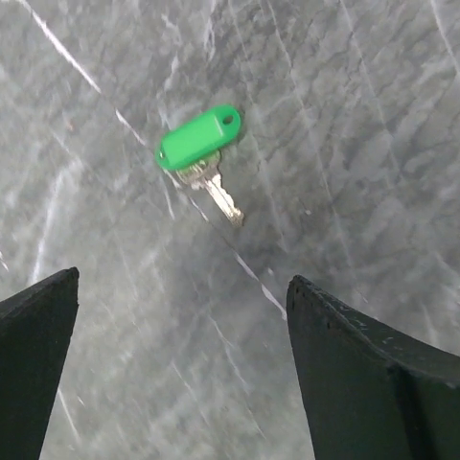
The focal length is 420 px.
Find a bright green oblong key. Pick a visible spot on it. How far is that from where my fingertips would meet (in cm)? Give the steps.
Where the fingertips would meet: at (181, 281), depth ≈ 14.9 cm
Bright green oblong key: at (209, 131), depth ≈ 20.9 cm
Ahead = object depth - fingertip depth = 20.9 - 14.9 = 6.0 cm
Right of the fingertips ≈ 1.2 cm
Down from the fingertips ≈ -6.8 cm
Straight-line distance = sqrt(ahead^2 + right^2 + down^2) = sqrt(6.0^2 + 1.2^2 + (-6.8)^2) = 9.1 cm
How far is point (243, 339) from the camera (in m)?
0.22
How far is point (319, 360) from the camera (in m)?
0.11
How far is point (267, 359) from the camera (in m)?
0.22
